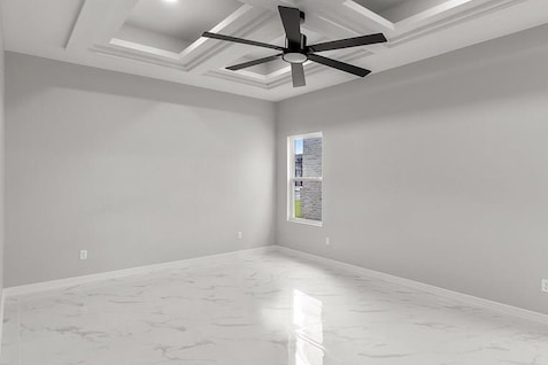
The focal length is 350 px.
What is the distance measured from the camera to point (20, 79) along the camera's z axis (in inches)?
164

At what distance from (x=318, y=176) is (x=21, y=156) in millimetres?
4118

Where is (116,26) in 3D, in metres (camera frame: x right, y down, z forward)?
(-1.52, -1.52, 3.46)

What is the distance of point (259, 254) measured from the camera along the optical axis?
6013 mm

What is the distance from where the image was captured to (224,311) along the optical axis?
3.56 meters

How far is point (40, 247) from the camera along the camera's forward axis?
169 inches

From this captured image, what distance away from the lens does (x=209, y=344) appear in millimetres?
2875

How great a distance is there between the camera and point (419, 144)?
13.6 ft

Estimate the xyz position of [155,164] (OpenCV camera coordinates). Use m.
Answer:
(-1.68, -0.26, 5.10)

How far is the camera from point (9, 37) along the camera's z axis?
3.69 metres

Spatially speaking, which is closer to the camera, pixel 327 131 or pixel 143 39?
pixel 143 39

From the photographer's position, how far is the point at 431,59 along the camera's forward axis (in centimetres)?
397

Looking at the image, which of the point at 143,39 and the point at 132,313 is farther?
the point at 143,39

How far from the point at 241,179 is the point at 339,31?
320 cm

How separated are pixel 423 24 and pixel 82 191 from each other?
172 inches

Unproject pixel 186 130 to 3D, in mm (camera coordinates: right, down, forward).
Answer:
(-1307, -799, 5359)

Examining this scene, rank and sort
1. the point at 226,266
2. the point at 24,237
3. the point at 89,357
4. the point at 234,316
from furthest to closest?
1. the point at 226,266
2. the point at 24,237
3. the point at 234,316
4. the point at 89,357

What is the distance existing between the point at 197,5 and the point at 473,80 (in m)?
3.06

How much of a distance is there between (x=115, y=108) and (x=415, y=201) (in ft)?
13.4

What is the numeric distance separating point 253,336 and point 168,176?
295 centimetres

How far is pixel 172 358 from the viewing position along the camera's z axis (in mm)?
2671

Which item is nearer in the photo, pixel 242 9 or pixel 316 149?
pixel 242 9

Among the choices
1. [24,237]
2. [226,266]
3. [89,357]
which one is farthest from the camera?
[226,266]
